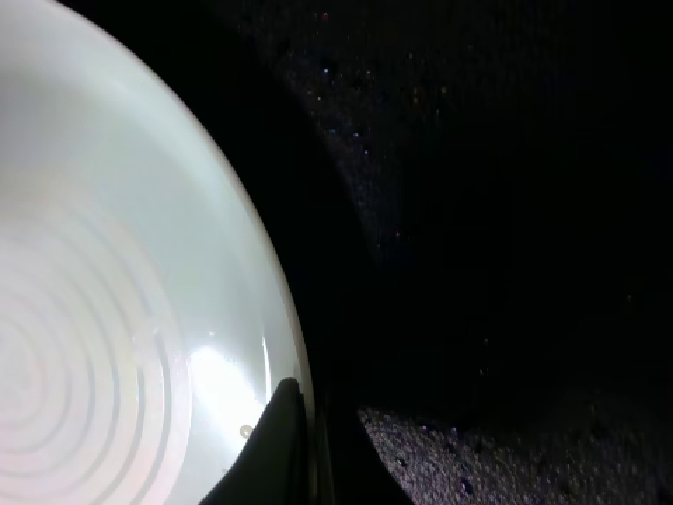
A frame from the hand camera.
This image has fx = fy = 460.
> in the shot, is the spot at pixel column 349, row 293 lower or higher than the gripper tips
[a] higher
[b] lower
[a]
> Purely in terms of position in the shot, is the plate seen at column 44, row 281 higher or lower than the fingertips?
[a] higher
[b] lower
[a]
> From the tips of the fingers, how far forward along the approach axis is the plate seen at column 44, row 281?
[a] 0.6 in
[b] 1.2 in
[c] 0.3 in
[b]
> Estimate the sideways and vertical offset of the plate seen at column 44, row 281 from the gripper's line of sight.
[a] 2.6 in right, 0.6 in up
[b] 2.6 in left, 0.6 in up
[b]
